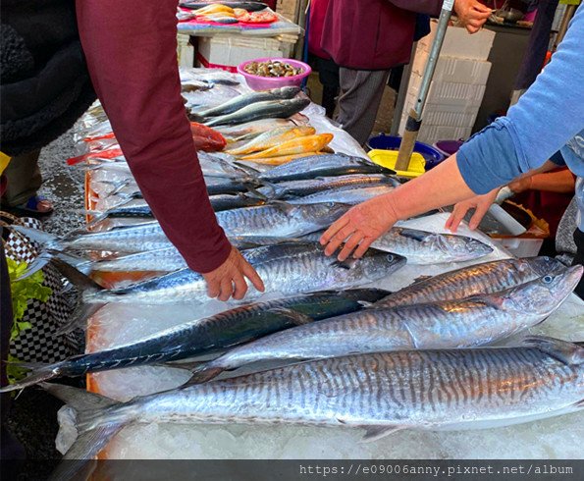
### What's the camera depth reading for the blue bucket at (418, 148)?
(1) 4.5 m (2) 9.2 m (3) 39.0 m (4) 19.0 m
1

### Tell me the distance from the camera to the pink plastic bowl at (275, 80).
(1) 4.2 m (2) 0.9 m (3) 0.4 m (4) 1.9 m
1

### Estimate the camera's range to pixel (330, 379).
(1) 2.5 m (2) 1.0 m (3) 1.5 m (4) 0.6 m
1

### distance from camera to pixel (443, 221)?
(1) 1.6 m (2) 0.8 m (3) 3.3 m
3

### ok so pixel (419, 263) and pixel (3, 115), which one is further away from the camera in this shot
(1) pixel (3, 115) (2) pixel (419, 263)
2

